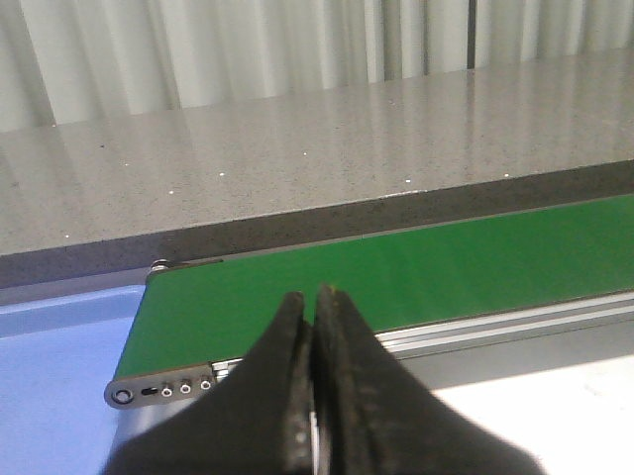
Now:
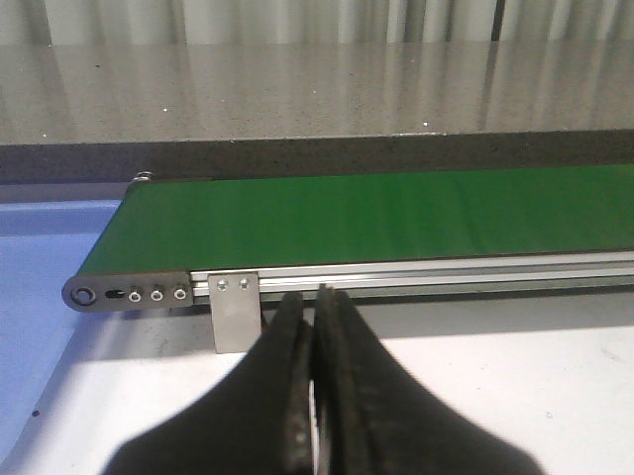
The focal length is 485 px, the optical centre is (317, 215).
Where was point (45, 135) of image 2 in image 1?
[67, 235]
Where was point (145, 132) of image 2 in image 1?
[156, 220]
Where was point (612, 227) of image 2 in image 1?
[581, 273]
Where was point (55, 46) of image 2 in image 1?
[60, 125]
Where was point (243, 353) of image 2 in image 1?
hidden
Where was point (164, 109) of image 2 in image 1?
[170, 191]
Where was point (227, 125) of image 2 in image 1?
[229, 203]
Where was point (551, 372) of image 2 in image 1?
[540, 415]
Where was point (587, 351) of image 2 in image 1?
[572, 390]
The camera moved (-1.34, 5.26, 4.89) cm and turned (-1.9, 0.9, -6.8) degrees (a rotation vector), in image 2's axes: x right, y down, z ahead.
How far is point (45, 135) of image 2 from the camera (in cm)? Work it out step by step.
Match in image 1: (67, 235)
Lens distortion: small
Without the rotation = (67, 235) rotated by (1.9, -0.9, 6.8) degrees = (58, 189)
Shift in y = 189 − 135 = 54 px
Pixels from centre = 189 − 215 = -26 px
Depth = (focal length × move down − pixels from centre × move ahead) ÷ shift = (485 × 5.26 − (-26) × 4.89) ÷ 54 = (2551.1 − (-127.14)) ÷ 54 = 2678.24 ÷ 54 = 49.6 cm
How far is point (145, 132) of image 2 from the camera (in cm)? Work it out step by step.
Match in image 1: (156, 220)
Lens distortion: small
Without the rotation = (156, 220) rotated by (1.9, -0.9, 6.8) degrees = (149, 184)
Shift in y = 184 − 132 = 52 px
Pixels from centre = 184 − 215 = -31 px
Depth = (focal length × move down − pixels from centre × move ahead) ÷ shift = (485 × 5.26 − (-31) × 4.89) ÷ 52 = (2551.1 − (-151.59)) ÷ 52 = 2702.69 ÷ 52 = 52.0 cm
